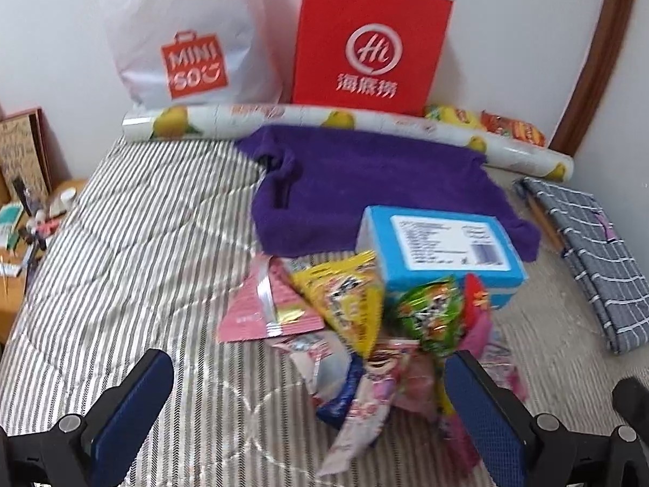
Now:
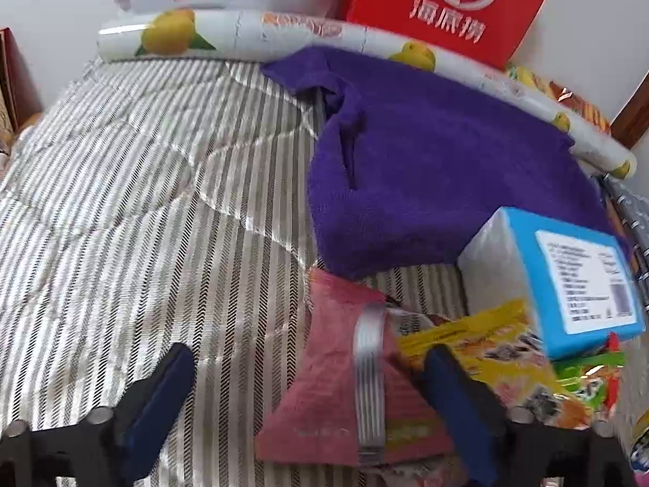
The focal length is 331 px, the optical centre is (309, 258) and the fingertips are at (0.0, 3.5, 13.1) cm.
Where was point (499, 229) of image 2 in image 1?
[366, 218]
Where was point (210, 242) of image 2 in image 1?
[202, 246]
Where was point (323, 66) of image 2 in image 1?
[270, 140]
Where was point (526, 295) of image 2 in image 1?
[378, 251]
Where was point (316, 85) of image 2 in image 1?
[264, 154]
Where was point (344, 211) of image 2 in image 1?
[271, 220]
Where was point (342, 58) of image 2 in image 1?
[286, 131]
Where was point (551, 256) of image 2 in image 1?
[402, 229]
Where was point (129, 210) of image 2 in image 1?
[156, 232]
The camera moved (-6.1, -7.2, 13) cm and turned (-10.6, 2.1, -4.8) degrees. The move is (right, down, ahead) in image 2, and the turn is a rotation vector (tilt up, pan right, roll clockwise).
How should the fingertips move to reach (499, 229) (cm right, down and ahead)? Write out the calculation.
In image 1: (366, 218)
Lens distortion: too large to triangulate
Depth by eye ≈ 16.6 cm
Right of the camera ≈ 10.8 cm
Down from the camera ≈ -1.7 cm
From the fingertips = (right, down, depth) - fingertips = (10.8, -1.7, 16.6) - (0.0, 3.5, 13.1) = (10.8, -5.2, 3.5) cm
Would the fingertips close on that exact spot? no
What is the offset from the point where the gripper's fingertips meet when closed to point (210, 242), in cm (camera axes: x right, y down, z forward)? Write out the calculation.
In image 1: (202, 246)
Lens distortion: small
With the camera's turn undone = (202, 246) rotated by (10.6, -2.1, 4.8) degrees = (189, 173)
Shift in y = 173 - 242 = -69 px
Pixels from centre = 173 - 258 = -85 px
Depth = (focal length · move down - pixels from centre · move ahead) / shift = (331 · (-7.2) - (-85) · 13) / (-69) = (-2383.2 - (-1105)) / (-69) = -1278.2 / (-69) = 18.5 cm
Right of the camera = (x - centre x) · depth / focal length = (210 - 309) · 18.5 / 331 = -5.5 cm
Down from the camera = (y - centre y) · depth / focal length = (242 - 258) · 18.5 / 331 = -0.9 cm
From the fingertips = (right, down, depth) - fingertips = (-5.5, -0.9, 18.5) - (0.0, 3.5, 13.1) = (-5.5, -4.4, 5.4) cm
Would the fingertips close on that exact spot? no
